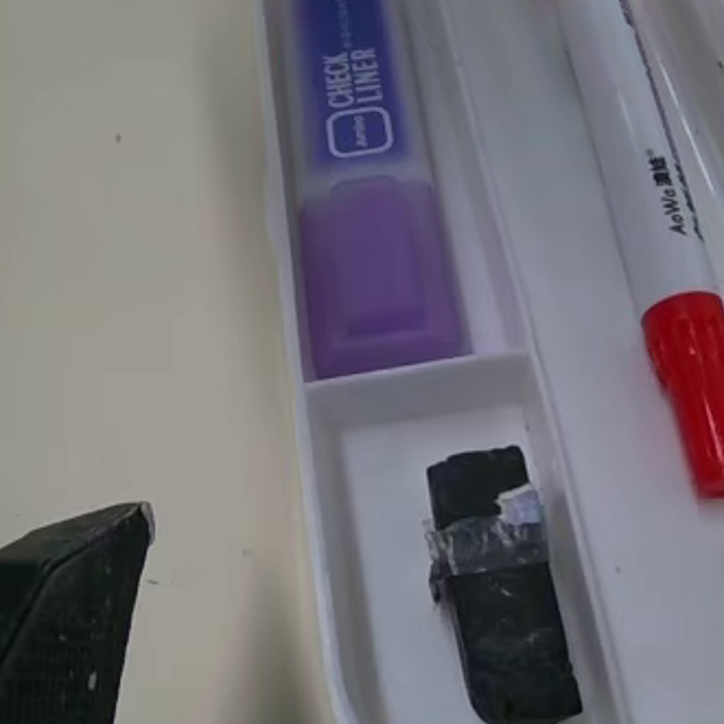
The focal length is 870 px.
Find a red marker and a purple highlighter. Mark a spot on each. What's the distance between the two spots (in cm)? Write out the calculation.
Red marker: pixel (646, 193), depth ≈ 15.3 cm
Purple highlighter: pixel (364, 184), depth ≈ 15.6 cm
Gap in the image plane ≈ 5.0 cm
Depth gap = 15.6 − 15.3 = 0.3 cm
Total distance = √(gap in the image plane² + depth gap²) = √(5.0² + 0.3²) = 5.0 cm
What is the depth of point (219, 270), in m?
0.172
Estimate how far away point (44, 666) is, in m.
0.073
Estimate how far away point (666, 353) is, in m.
0.144
